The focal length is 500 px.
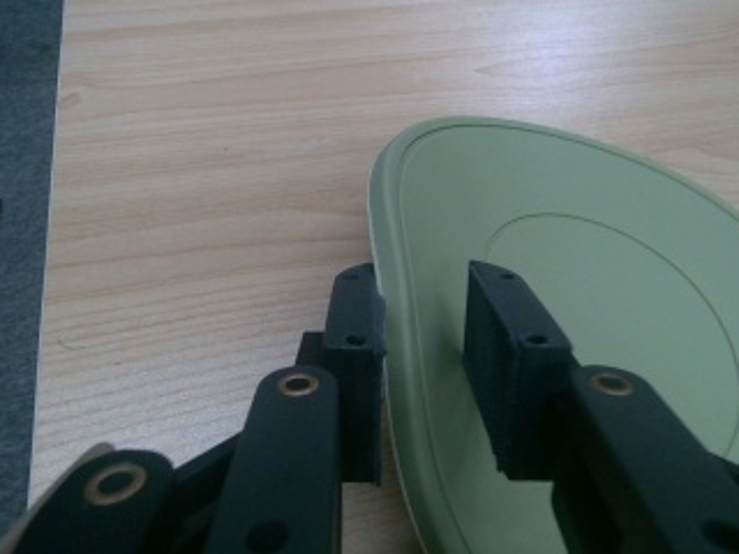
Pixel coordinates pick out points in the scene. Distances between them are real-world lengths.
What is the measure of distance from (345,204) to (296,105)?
0.161 feet

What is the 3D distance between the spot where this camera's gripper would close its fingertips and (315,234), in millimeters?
58

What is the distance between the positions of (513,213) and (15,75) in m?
1.20

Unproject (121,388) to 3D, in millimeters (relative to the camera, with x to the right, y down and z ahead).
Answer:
(-66, 30, 132)

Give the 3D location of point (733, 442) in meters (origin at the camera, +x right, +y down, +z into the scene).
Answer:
(0.086, 0.039, 0.117)

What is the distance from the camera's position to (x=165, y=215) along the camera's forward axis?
160 mm

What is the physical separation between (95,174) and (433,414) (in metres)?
0.14

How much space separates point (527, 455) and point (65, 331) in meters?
0.13

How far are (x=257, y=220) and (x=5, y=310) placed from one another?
817 mm

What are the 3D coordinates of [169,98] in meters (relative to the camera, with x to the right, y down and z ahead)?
(-0.074, -0.066, 0.184)

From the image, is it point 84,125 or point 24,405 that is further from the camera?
point 24,405

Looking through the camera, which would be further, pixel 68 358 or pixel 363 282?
pixel 68 358

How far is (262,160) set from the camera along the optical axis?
0.566ft

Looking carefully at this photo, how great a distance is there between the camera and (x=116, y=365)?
0.14 m

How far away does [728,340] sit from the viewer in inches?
5.48

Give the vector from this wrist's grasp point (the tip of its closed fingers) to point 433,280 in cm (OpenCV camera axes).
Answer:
(0.6, -0.6, 1.7)

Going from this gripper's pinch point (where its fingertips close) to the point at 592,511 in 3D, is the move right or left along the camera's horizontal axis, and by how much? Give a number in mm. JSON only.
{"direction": "right", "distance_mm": 17}

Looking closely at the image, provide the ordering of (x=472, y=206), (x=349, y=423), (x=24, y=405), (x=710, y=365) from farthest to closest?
(x=24, y=405), (x=472, y=206), (x=710, y=365), (x=349, y=423)

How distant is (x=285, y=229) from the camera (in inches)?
6.29

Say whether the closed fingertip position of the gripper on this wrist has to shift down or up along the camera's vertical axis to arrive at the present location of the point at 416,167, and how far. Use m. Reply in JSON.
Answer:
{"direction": "up", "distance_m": 0.040}

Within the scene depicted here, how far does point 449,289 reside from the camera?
0.13 metres

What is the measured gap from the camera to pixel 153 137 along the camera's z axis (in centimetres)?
17.4

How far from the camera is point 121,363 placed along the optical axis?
0.14m

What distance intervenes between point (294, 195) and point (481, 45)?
0.363ft

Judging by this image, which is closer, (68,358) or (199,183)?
(68,358)

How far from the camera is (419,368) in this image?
0.10m

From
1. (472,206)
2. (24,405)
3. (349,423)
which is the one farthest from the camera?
(24,405)
